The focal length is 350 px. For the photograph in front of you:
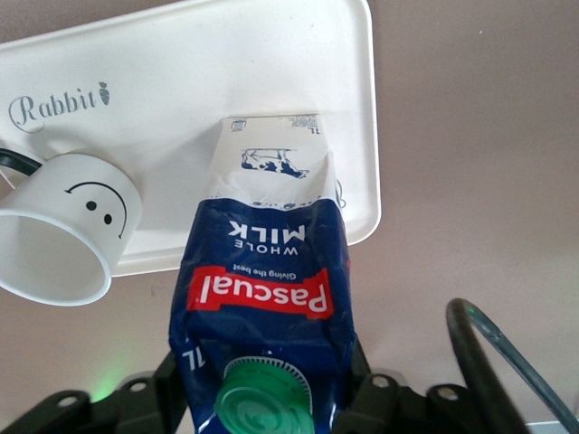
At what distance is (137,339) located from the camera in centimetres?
47.5

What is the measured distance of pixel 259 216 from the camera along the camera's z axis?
0.170 m

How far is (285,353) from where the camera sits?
124mm

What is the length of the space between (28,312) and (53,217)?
0.985 ft

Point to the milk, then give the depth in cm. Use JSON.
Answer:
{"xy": [262, 298], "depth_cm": 13.6}

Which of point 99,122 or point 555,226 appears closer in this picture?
point 99,122

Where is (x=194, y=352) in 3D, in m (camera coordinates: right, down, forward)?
(-0.036, 0.050, 0.130)

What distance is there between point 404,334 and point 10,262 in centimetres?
42.7

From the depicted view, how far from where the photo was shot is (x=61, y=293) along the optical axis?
0.274 meters

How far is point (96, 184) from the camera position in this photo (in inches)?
10.39

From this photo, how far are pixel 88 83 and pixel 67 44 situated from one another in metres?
0.026

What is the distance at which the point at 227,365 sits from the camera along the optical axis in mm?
128

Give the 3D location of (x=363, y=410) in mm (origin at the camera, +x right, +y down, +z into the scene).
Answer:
(20, 53, 95)

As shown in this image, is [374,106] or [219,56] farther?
[374,106]

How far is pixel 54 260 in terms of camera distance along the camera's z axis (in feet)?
0.893

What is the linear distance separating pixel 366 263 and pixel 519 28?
0.238m

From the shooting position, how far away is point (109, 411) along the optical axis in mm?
106

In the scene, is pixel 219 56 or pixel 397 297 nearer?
pixel 219 56
